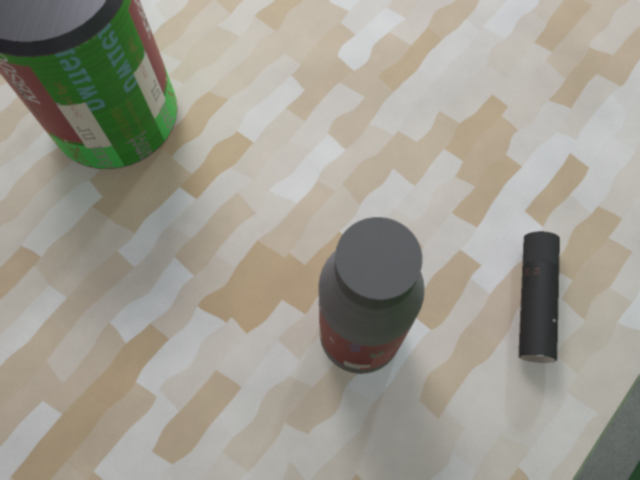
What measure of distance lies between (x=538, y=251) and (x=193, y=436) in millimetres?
196

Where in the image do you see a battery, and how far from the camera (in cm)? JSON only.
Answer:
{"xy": [539, 297], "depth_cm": 31.7}

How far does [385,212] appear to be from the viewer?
0.353 meters

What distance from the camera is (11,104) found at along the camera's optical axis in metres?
0.379

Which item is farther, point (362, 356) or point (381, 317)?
point (362, 356)

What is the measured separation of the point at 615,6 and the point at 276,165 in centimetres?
23.9

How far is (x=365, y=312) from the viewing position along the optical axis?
0.231 m

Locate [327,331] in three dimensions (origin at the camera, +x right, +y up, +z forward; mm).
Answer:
(3, -39, 272)

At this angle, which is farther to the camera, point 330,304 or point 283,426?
point 283,426

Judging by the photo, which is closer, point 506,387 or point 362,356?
point 362,356

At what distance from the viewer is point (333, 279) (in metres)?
0.237

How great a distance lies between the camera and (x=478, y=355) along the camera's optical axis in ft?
1.066

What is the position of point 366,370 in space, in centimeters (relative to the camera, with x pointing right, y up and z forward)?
(2.3, -6.4, 31.3)

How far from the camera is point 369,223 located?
223mm

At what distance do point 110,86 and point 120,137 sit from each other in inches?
1.59

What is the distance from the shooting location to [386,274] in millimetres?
217

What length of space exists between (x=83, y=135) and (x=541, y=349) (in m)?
0.251

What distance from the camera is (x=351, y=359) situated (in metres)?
0.289
